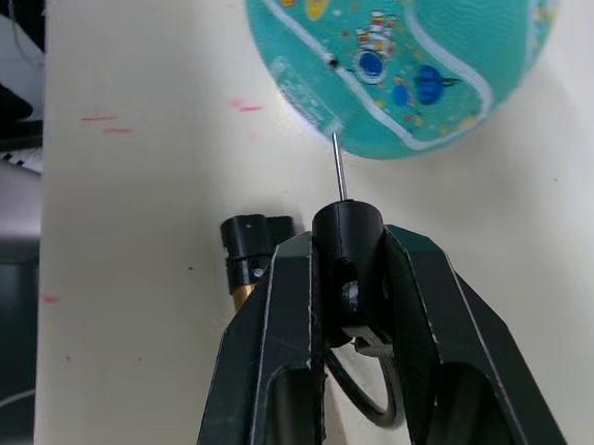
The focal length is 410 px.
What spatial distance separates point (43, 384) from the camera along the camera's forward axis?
0.712 feet

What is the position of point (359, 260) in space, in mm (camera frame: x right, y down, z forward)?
(13, 8, 84)

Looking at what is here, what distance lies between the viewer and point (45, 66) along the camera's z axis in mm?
280

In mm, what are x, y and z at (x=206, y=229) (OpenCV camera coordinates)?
(-54, 4, 247)

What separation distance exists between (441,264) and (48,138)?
0.886ft

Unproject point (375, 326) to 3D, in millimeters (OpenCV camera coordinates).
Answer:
(16, 20, 80)

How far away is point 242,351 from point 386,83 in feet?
0.600

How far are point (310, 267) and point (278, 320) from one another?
0.59 inches

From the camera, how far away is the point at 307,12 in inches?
8.62

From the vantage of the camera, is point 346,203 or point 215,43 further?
point 215,43

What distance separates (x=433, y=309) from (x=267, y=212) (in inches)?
7.70

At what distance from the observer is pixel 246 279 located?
214 mm

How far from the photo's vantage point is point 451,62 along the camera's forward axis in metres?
0.178

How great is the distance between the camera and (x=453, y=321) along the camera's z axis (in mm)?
64

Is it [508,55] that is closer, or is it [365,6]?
[508,55]

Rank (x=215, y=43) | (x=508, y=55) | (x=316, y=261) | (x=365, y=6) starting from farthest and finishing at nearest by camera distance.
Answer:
1. (x=215, y=43)
2. (x=365, y=6)
3. (x=508, y=55)
4. (x=316, y=261)

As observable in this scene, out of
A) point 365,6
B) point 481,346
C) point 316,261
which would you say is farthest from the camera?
point 365,6

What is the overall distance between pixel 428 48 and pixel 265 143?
125mm

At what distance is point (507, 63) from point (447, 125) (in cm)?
3.7

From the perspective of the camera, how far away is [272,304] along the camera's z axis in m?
0.069

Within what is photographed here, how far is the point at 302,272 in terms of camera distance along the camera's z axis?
7.6 cm

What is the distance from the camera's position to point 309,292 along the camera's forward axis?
0.233ft

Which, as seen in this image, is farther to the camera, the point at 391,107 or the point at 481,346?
the point at 391,107
